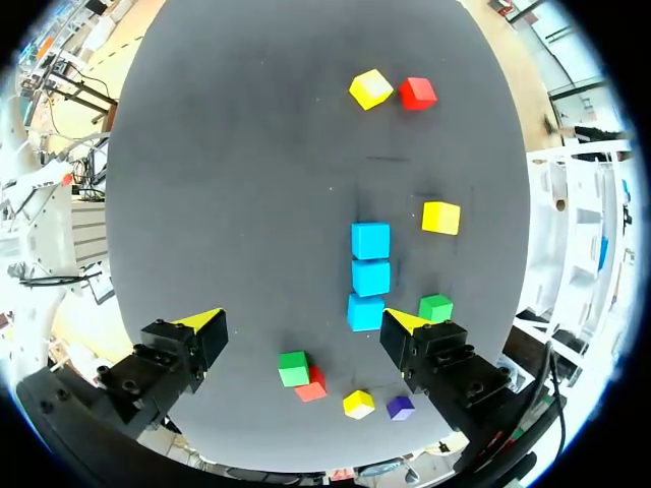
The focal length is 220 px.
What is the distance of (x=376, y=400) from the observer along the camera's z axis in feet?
0.815

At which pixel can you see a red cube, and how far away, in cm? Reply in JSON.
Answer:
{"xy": [313, 385], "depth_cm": 20.2}

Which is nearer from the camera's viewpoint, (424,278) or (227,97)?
(227,97)

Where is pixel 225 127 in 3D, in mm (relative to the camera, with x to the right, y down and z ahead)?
(-90, -115, 193)

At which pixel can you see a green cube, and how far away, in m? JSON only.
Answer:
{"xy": [435, 307], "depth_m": 0.200}

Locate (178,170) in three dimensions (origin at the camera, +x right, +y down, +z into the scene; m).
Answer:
(-0.145, -0.073, 0.196)

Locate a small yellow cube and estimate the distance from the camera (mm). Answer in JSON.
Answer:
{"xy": [357, 404], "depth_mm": 216}

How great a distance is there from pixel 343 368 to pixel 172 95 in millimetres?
409

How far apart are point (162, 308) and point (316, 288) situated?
199 millimetres

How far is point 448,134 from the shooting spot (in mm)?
206

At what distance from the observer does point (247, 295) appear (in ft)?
0.710

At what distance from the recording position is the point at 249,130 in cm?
19.6

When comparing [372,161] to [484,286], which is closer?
[372,161]

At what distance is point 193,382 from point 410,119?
288 millimetres

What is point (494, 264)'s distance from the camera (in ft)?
0.759

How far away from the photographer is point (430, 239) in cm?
22.0

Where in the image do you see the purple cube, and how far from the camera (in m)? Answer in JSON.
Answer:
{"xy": [400, 409], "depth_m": 0.224}

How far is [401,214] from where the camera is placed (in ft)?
0.703

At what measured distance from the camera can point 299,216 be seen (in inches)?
8.24

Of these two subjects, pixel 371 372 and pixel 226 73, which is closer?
pixel 226 73
